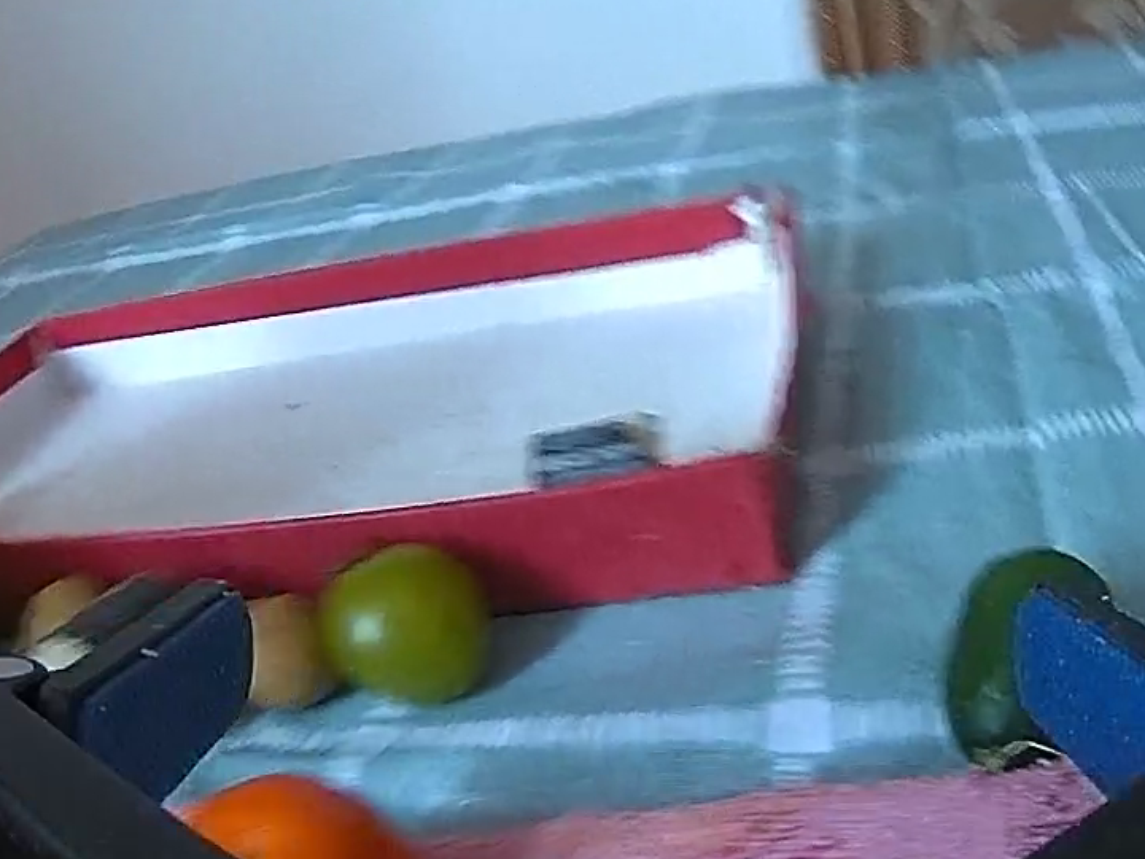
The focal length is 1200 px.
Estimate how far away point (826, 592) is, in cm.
25.3
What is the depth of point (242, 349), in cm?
45.1
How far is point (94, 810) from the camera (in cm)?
6.7
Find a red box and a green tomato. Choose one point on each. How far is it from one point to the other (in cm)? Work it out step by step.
Red box: at (271, 428), depth: about 39.1 cm
Green tomato: at (404, 622), depth: about 23.5 cm
Difference across the image: about 8.0 cm
Depth difference = 39.1 - 23.5 = 15.6 cm
Distance = sqrt(difference across the image^2 + depth difference^2) = sqrt(8.0^2 + 15.6^2) = 17.5 cm
